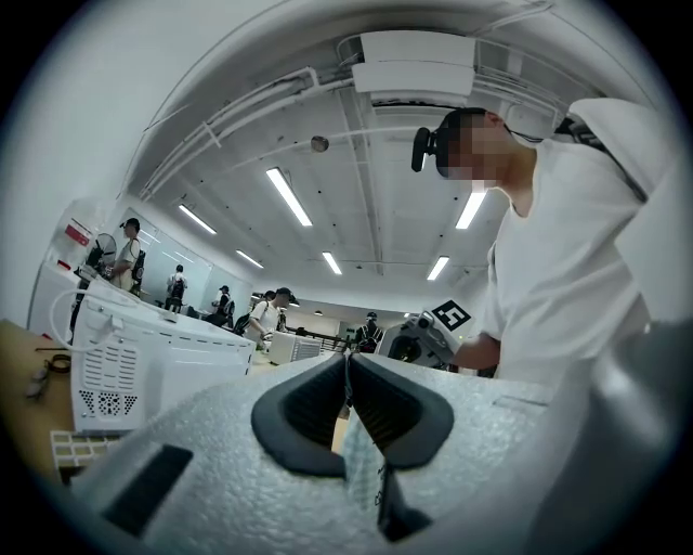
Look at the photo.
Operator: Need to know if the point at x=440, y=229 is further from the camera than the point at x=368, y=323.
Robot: Yes.
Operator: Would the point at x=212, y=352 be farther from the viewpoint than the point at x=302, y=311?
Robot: No.
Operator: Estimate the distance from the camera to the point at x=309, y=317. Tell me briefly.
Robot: Roughly 5.86 m.
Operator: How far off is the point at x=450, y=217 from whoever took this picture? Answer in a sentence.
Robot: I'd estimate 2.83 m.
